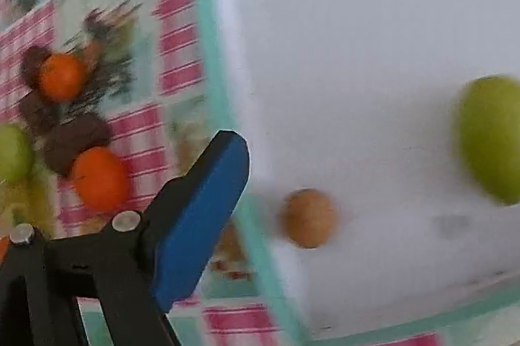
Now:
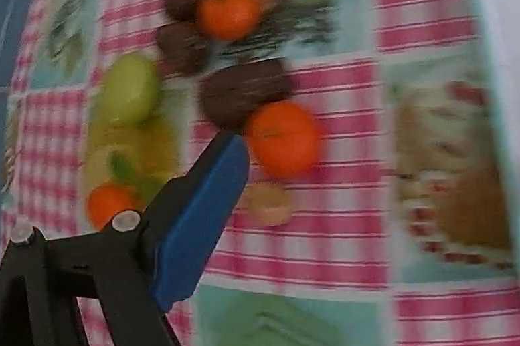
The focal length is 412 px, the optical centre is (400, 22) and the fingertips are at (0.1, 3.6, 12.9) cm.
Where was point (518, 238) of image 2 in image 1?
[266, 260]
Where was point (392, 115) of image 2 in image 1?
[174, 150]
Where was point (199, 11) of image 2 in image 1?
[40, 80]
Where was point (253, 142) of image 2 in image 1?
[75, 185]
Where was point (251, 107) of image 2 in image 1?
[74, 156]
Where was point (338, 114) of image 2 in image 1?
[138, 154]
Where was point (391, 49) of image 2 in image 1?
[171, 90]
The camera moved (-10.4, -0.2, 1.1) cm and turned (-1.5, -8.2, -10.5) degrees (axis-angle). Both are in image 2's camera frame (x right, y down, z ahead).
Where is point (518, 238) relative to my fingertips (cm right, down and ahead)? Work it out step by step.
Match in image 1: (266, 260)
Lens distortion: too large to triangulate
Depth: about 15.4 cm
Right of the camera: about 5.1 cm
Down from the camera: about 9.3 cm
Offset = (right, down, depth) - fingertips = (5.1, 9.3, 15.4) - (0.1, 3.6, 12.9) = (5.0, 5.7, 2.5) cm
Would the fingertips close on that exact spot? no
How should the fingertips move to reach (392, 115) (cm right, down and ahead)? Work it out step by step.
Match in image 1: (174, 150)
Lens distortion: too large to triangulate
Depth: about 20.6 cm
Right of the camera = (x - centre x) * depth / focal length = (392 - 400) * 20.6 / 412 = -0.4 cm
Down from the camera = (y - centre y) * depth / focal length = (115 - 22) * 20.6 / 412 = 4.7 cm
Offset = (right, down, depth) - fingertips = (-0.4, 4.7, 20.6) - (0.1, 3.6, 12.9) = (-0.5, 1.1, 7.7) cm
Would the fingertips close on that exact spot? no
